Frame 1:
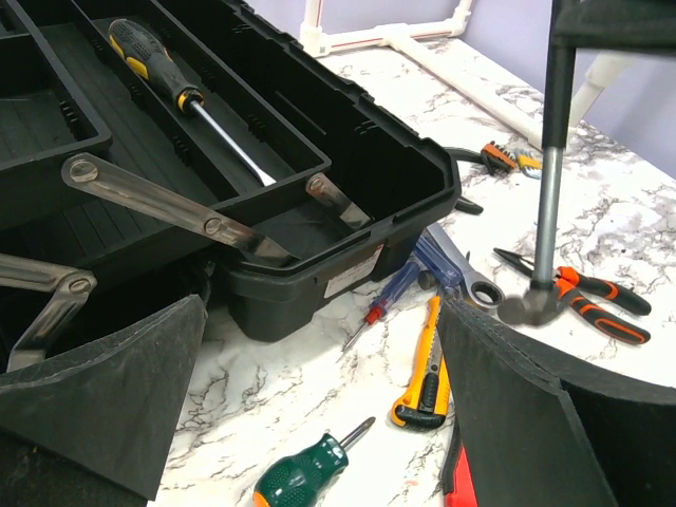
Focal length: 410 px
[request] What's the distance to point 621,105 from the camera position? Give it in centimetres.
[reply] 66.7 cm
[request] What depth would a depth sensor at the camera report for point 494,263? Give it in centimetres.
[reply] 43.2 cm
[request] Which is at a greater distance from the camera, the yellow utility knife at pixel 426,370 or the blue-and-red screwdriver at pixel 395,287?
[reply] the blue-and-red screwdriver
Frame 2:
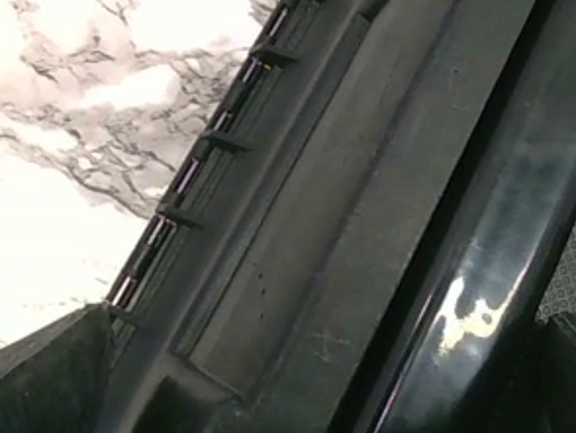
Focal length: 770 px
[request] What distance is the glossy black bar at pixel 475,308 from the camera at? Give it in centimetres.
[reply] 13.1 cm
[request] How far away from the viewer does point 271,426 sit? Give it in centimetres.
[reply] 12.3 cm
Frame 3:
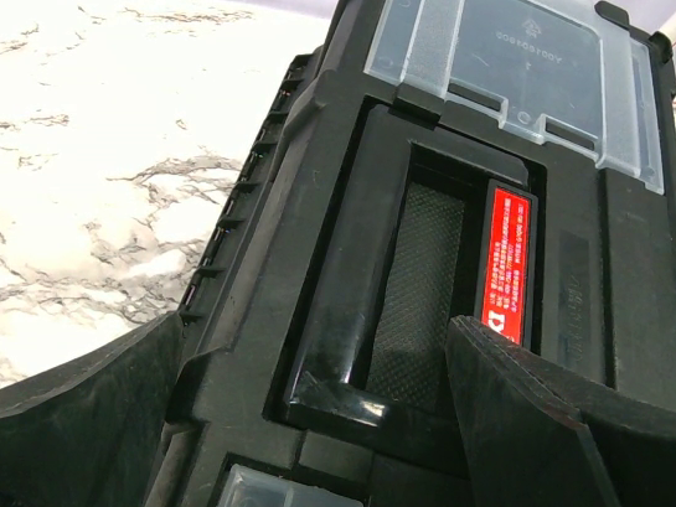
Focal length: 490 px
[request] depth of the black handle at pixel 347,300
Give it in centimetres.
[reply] 15.3 cm
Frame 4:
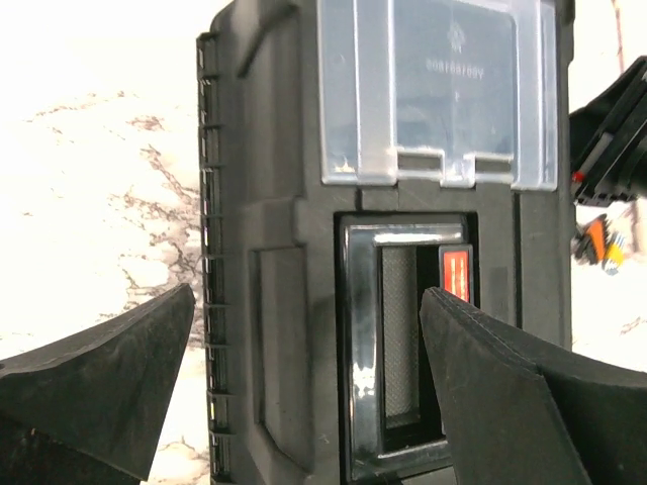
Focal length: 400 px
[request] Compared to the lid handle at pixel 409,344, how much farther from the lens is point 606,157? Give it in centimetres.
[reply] 6.7 cm
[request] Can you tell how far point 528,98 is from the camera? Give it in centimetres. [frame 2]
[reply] 14.1 cm
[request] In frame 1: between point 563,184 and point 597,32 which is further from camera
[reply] point 563,184
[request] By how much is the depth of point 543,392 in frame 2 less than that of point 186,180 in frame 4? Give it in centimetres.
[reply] 20.2 cm
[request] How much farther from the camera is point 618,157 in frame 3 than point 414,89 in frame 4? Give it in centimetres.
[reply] 2.8 cm
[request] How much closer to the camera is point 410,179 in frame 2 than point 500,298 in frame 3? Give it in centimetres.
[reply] 3.6 cm
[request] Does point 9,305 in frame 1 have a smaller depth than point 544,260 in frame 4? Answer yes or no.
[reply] no
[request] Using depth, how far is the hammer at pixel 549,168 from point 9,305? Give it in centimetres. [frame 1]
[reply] 36.3 cm
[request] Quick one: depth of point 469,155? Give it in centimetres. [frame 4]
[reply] 19.6 cm
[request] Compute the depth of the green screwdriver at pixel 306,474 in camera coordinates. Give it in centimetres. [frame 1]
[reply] 24.5 cm
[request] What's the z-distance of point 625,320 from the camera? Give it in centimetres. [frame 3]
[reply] 17.6 cm
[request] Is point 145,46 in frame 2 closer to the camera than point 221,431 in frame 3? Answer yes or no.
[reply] no
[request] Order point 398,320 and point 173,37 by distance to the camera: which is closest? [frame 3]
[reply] point 398,320
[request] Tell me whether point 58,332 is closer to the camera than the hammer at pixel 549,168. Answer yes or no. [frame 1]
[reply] yes
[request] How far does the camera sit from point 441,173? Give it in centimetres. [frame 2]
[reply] 13.7 cm
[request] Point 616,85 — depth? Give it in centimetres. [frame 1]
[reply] 66.6 cm
